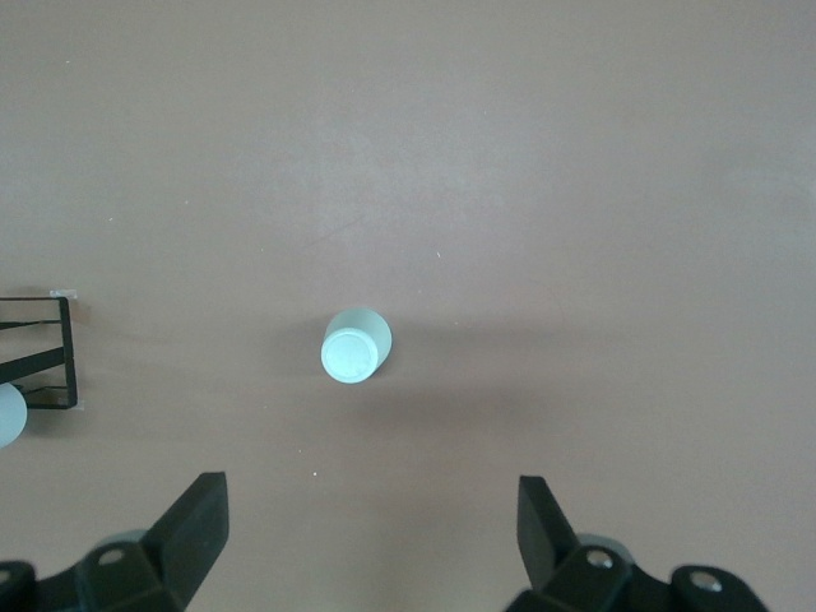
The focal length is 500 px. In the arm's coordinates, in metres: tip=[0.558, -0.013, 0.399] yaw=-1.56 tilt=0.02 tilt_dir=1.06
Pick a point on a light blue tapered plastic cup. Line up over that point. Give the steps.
Light blue tapered plastic cup: pixel (358, 334)
Going straight down, the gripper lands at: (405, 323)
Error right in the image ≈ -0.043 m
Error up in the image ≈ 0.001 m
Image right, in the arm's axes = (cos(yaw), sin(yaw)) = (cos(-1.56), sin(-1.56)) = (0.011, -1.000)
Image up, in the arm's axes = (-sin(yaw), cos(yaw)) = (1.000, 0.011)
Move = error right × image right + error up × image up = -0.043 × (0.011, -1.000) + 0.001 × (1.000, 0.011) = (0.001, 0.043) m
Target = tip + move = (0.558, -0.013) + (0.001, 0.043) = (0.559, 0.030) m
Distance to move = √(0.001² + 0.043²) = 0.043 m
Lined up before moving (within 0.02 m)? 0.043 ≥ 0.02, so no
